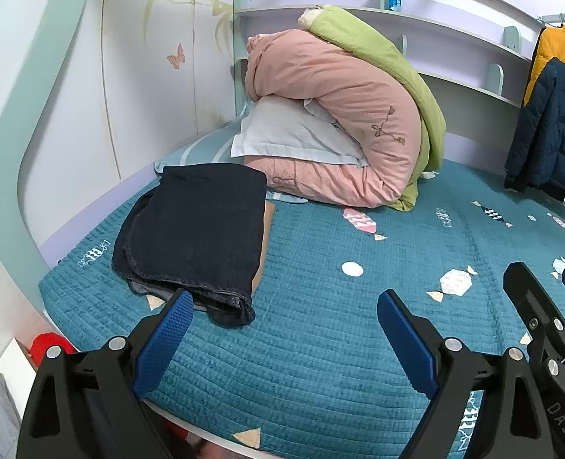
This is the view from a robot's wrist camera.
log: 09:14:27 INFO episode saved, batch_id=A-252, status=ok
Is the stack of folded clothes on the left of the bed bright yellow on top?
no, the top one is dark, nearly black
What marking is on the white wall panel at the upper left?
an orange butterfly
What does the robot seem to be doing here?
It looks like it's folding or stacking clothes on a bed.
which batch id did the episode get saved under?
A-252
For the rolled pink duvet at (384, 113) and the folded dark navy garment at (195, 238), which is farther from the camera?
rolled pink duvet
